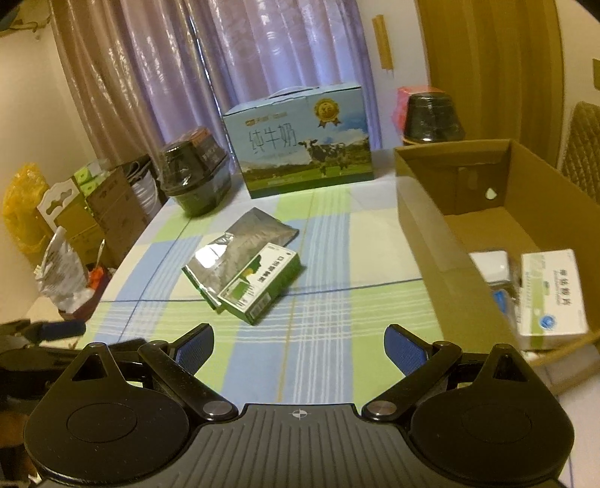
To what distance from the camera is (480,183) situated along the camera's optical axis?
372 mm

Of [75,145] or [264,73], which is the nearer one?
[264,73]

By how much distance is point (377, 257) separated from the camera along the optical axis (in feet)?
1.287

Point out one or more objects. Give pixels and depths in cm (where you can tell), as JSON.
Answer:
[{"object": "blue milk carton case", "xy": [304, 139], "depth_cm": 51.0}, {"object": "cardboard box", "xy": [450, 240], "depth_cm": 20.9}, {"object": "silver foil pouch", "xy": [240, 248], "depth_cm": 40.6}, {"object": "white medicine carton", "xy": [553, 297]}, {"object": "green medicine box", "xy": [261, 287], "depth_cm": 35.9}]

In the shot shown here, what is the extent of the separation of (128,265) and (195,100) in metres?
1.156

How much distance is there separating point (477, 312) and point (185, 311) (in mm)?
381

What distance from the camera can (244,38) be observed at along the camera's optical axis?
1088mm

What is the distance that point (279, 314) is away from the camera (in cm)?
35.9

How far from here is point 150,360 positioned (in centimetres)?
7.5

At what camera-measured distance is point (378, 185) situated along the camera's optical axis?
1.764 ft

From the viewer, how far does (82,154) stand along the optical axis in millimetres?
1453

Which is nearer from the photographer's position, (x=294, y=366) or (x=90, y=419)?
(x=90, y=419)

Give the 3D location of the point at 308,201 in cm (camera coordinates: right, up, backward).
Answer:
(2.0, 11.5, -55.0)

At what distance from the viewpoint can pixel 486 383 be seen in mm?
58

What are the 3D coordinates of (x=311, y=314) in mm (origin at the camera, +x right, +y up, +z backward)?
(16, -67, -347)

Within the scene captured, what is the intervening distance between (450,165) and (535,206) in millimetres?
150

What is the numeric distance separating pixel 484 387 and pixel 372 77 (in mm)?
1472

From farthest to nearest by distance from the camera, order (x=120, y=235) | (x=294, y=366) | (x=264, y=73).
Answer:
(x=264, y=73), (x=120, y=235), (x=294, y=366)
